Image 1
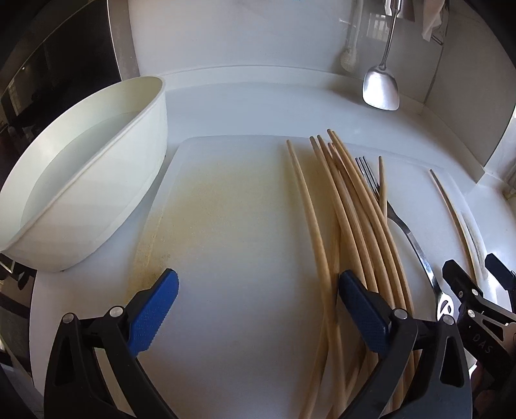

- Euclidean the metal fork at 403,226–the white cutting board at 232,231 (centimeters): 14
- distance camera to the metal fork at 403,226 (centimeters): 14
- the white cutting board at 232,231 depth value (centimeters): 14
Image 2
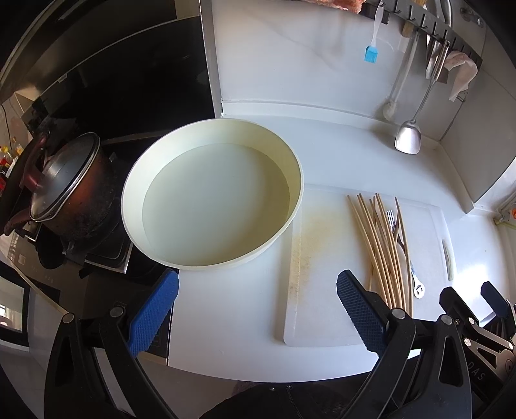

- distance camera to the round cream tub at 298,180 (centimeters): 29
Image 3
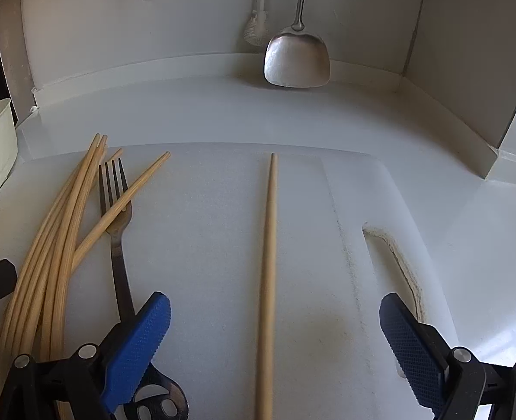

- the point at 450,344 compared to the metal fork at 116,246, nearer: point at 450,344
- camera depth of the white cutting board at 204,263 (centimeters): 14
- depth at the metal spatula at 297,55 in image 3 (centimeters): 33
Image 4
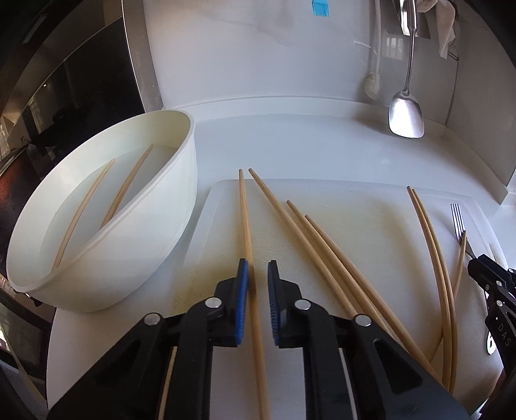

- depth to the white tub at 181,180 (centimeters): 14
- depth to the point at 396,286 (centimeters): 12
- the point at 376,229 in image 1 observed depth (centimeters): 12
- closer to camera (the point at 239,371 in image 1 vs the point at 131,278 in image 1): point at 239,371 in image 1
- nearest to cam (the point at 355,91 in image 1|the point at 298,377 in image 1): point at 298,377 in image 1
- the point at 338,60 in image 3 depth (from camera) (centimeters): 41
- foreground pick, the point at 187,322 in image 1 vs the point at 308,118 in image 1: point at 187,322 in image 1
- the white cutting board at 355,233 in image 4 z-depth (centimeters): 15
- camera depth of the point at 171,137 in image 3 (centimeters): 25
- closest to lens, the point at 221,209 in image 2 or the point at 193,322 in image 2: point at 193,322 in image 2
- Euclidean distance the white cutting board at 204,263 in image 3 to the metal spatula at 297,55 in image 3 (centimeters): 32
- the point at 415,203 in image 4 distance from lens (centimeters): 16
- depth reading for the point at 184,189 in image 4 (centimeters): 15
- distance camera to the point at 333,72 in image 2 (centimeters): 37
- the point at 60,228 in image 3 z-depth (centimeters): 13
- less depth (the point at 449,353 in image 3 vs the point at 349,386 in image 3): point at 449,353 in image 3
